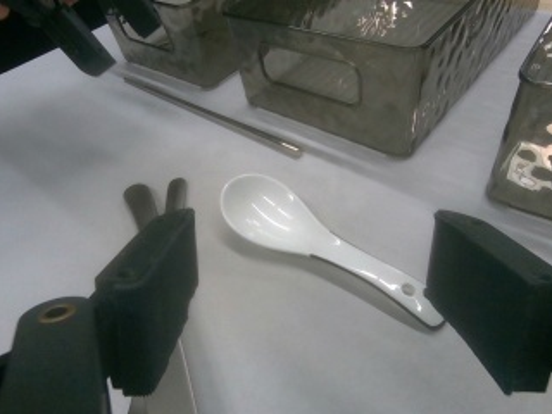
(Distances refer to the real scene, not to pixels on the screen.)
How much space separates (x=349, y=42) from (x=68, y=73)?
354mm

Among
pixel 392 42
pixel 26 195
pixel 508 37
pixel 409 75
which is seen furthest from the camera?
pixel 392 42

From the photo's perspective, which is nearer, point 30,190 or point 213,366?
point 213,366

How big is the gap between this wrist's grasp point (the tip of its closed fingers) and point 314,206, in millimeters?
122

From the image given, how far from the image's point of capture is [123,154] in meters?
0.303

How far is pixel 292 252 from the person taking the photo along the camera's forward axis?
20.5 cm

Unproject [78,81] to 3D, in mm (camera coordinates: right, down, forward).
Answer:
(-214, -136, 406)

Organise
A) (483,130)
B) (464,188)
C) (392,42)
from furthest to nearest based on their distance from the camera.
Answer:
(392,42), (483,130), (464,188)

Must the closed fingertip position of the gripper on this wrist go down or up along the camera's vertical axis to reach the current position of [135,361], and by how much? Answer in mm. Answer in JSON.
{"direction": "down", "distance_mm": 22}

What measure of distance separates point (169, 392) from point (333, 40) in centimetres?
20.3

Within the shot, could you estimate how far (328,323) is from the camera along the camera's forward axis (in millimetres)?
181

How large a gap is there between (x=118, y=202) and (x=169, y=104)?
0.122 meters

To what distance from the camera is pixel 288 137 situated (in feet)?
0.931

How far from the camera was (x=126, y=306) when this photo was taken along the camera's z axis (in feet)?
0.215

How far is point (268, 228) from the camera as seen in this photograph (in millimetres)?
219

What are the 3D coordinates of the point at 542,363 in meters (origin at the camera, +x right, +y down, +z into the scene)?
(0.051, 0.030, 0.070)

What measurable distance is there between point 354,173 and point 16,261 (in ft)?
0.743

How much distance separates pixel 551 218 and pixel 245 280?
165mm

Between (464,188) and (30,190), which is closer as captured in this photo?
(464,188)

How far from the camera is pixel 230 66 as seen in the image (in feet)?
1.157

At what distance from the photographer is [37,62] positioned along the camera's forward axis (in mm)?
458

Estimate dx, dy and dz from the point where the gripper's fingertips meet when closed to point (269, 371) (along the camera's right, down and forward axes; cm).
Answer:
(-1.2, 6.8, 5.7)

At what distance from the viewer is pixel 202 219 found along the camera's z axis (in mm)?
240

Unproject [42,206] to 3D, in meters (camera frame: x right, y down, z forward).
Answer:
(-0.171, -0.001, 0.275)

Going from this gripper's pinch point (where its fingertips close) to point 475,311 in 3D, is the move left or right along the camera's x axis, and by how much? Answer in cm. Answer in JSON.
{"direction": "right", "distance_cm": 3.4}

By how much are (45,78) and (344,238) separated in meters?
0.401

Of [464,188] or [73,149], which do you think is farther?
[73,149]
